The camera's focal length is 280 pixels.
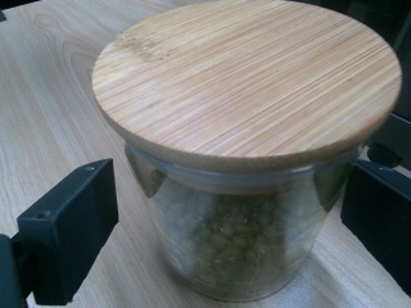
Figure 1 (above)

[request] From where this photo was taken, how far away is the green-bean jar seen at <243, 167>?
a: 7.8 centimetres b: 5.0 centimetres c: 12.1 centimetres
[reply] b
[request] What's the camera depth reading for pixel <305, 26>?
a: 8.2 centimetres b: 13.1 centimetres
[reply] a
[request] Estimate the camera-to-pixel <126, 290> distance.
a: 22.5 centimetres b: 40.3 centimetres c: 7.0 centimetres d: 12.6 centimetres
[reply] d
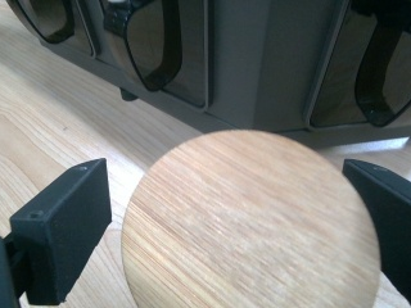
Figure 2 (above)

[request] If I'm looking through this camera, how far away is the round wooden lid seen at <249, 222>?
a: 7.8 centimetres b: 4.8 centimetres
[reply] a
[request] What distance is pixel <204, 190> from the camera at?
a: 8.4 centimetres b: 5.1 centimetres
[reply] a
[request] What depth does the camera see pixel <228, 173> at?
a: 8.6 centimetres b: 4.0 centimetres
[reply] a
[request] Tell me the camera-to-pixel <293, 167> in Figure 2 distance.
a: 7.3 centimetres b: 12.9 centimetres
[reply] a
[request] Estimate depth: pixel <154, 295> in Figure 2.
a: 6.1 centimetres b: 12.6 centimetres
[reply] a
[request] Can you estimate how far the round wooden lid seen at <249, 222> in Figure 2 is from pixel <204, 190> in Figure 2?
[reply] 1.6 centimetres
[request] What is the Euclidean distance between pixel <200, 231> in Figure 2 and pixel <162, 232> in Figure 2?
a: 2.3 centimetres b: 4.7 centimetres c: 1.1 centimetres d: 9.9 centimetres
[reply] c
